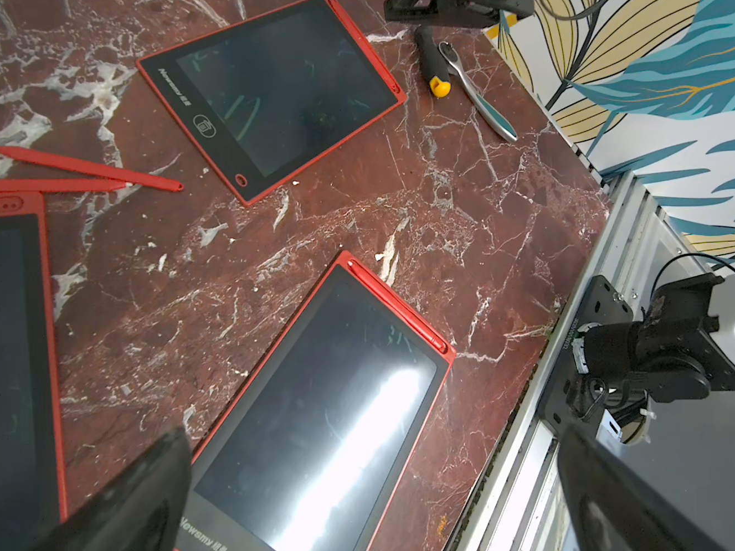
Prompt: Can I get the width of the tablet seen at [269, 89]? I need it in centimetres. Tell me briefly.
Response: Side to side, the width of the tablet seen at [269, 89] is about 14.3 cm.

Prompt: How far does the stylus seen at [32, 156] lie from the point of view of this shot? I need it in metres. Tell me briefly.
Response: The stylus seen at [32, 156] appears at a camera distance of 0.256 m.

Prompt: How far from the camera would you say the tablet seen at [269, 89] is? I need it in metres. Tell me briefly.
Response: The tablet seen at [269, 89] appears at a camera distance of 0.351 m.

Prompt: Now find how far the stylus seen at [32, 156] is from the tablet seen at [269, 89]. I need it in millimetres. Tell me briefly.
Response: Between the tablet seen at [269, 89] and the stylus seen at [32, 156], the distance is 183 mm.

